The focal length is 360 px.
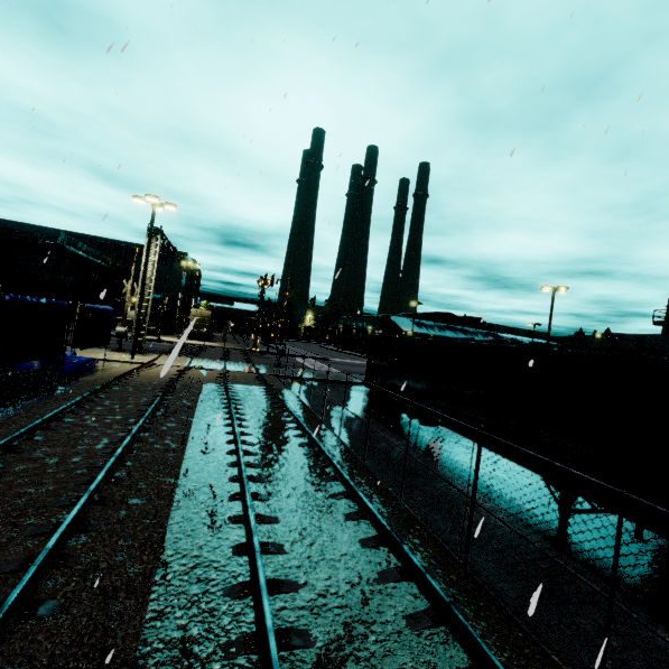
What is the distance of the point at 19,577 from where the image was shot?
4.10m

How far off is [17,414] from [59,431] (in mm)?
2392

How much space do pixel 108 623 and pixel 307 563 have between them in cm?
230

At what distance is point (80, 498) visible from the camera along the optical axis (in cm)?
574

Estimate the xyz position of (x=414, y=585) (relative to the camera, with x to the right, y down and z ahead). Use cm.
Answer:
(106, 333, 477)

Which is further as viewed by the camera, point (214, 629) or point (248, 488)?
point (248, 488)

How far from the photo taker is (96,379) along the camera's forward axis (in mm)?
15531

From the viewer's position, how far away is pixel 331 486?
7522mm

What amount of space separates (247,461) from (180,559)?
3469 mm

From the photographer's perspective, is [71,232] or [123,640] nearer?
[123,640]

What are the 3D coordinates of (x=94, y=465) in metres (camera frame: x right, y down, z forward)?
(-4.61, 2.53, 7.05)

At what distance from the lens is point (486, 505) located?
8650 millimetres

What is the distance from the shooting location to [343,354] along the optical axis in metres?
67.0

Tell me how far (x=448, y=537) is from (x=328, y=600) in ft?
11.5

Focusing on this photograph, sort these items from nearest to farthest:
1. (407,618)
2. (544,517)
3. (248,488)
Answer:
(407,618), (248,488), (544,517)

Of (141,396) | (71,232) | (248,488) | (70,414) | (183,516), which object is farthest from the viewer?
(71,232)

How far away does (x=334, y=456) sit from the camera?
368 inches

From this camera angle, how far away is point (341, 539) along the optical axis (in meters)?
5.65

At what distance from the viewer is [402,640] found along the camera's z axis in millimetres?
3886

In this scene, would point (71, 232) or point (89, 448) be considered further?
point (71, 232)

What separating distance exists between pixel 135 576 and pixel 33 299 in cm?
1016

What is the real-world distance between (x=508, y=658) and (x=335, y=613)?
1868 millimetres

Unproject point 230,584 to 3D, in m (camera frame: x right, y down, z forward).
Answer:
(-1.25, 3.01, 4.39)
